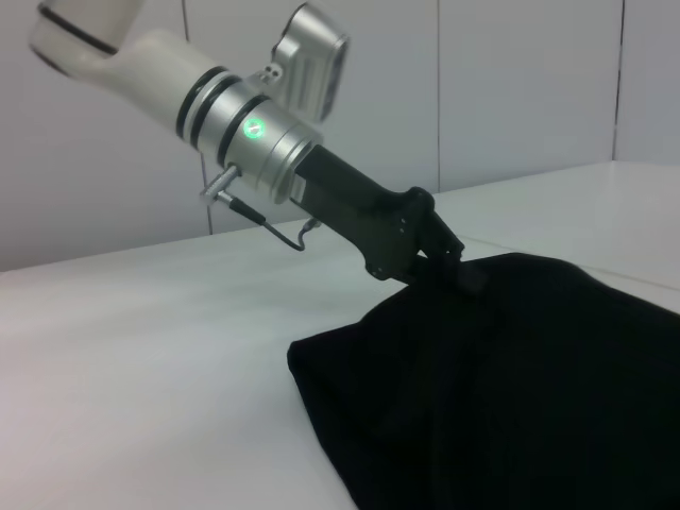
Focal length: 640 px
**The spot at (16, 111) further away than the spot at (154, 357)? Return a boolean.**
True

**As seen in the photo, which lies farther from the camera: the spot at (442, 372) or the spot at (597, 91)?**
The spot at (597, 91)

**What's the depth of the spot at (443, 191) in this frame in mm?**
About 1067 mm

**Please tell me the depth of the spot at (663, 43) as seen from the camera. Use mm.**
About 1112 mm

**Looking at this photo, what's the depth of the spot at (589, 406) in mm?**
About 350 mm

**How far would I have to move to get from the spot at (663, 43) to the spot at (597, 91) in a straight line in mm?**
About 128 mm

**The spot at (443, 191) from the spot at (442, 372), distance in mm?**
About 708 mm

